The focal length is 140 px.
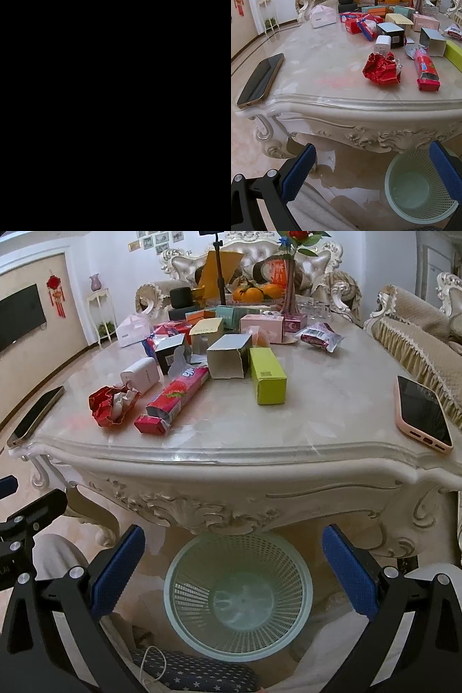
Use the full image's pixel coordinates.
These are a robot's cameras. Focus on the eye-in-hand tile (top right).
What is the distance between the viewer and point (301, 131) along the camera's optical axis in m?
0.331

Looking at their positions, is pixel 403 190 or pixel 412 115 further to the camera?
pixel 403 190

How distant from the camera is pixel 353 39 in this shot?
0.305 meters

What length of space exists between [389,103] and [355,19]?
292mm

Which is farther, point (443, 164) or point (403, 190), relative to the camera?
point (403, 190)

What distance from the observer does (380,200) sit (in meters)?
0.493

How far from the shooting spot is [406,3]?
0.528m

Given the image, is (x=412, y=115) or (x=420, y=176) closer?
(x=412, y=115)

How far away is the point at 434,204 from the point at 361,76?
1.617ft

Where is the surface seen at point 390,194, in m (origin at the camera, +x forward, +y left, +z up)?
(0.309, -0.104, -0.210)

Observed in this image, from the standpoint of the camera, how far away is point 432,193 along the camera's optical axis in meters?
0.419

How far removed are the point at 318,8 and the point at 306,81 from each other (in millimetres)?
383

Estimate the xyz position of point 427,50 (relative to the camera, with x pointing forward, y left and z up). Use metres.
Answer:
(0.209, -0.148, 0.124)

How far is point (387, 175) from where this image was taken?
340 millimetres

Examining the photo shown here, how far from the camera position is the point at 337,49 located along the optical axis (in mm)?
281

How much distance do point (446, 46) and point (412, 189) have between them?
1.779 feet

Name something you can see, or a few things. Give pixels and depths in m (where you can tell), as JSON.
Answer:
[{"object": "gold phone", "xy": [261, 78], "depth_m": 0.240}, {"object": "pale green mesh bin", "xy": [417, 187]}, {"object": "lime green box", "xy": [459, 59], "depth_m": 0.179}, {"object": "white box", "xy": [382, 44], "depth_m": 0.193}, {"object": "long red snack box", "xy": [426, 70], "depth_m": 0.162}, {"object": "marble table", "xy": [349, 100], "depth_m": 0.183}]

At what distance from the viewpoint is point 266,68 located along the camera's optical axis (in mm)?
260
